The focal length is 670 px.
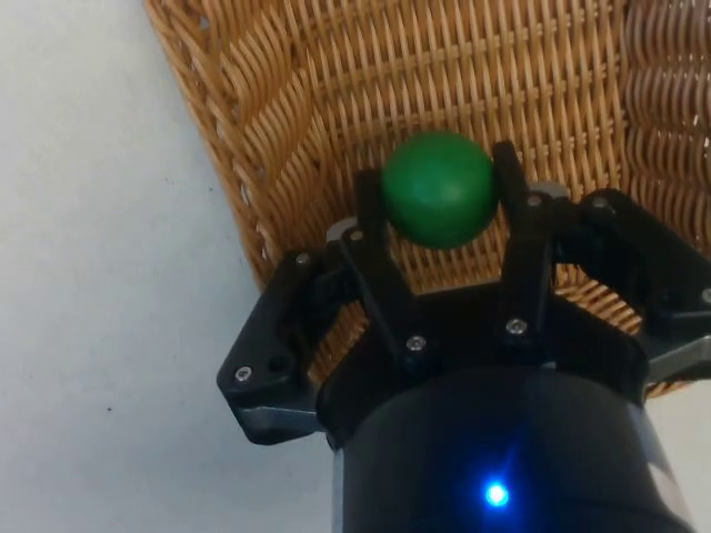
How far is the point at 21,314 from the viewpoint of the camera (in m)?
0.359

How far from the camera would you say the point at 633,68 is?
27.1 centimetres

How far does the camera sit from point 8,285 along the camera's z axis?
1.143 ft

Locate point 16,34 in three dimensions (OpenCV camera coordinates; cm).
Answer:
(-14.0, -10.0, 27.9)

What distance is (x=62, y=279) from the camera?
1.135ft

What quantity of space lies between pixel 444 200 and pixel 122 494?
1.104 ft

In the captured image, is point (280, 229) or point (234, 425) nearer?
point (280, 229)

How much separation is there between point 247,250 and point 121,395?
17.8cm

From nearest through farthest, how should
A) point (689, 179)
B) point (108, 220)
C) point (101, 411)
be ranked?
1. point (689, 179)
2. point (108, 220)
3. point (101, 411)

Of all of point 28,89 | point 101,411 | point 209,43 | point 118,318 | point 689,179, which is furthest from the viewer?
point 101,411

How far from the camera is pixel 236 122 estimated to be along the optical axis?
0.240 meters

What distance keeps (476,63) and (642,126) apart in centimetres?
7.3

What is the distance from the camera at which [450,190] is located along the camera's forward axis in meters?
0.204

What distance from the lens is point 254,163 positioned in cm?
24.7

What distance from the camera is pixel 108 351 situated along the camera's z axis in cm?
37.2

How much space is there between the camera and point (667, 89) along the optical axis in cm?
25.6

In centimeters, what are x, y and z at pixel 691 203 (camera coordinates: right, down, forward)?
(13.1, -2.9, 26.7)

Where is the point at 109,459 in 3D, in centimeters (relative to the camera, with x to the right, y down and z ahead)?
(-15.3, 11.1, 42.0)

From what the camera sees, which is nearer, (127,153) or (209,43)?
(209,43)

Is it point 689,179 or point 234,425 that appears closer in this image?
point 689,179

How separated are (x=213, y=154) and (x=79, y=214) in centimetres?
12.0

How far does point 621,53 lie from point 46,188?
0.849 feet

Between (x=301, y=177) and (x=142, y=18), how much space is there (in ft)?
0.294
